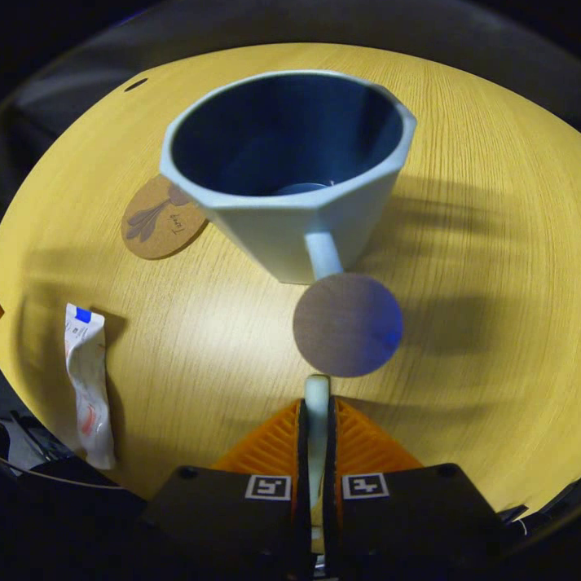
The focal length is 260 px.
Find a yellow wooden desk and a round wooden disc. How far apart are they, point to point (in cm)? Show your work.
Yellow wooden desk: pixel (512, 320), depth ≈ 12.2 cm
Round wooden disc: pixel (349, 324), depth ≈ 3.9 cm
Difference in the image plane ≈ 11.0 cm
Depth difference = 12.2 - 3.9 = 8.3 cm
Distance = √(difference in the image plane² + depth difference²) = √(11.0² + 8.3²) = 13.8 cm
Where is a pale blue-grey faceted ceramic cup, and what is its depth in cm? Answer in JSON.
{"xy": [284, 165], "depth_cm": 11.1}
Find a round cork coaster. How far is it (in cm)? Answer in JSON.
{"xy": [162, 218], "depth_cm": 14.6}
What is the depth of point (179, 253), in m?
0.143
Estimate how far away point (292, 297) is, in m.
0.134
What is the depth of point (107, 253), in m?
0.146
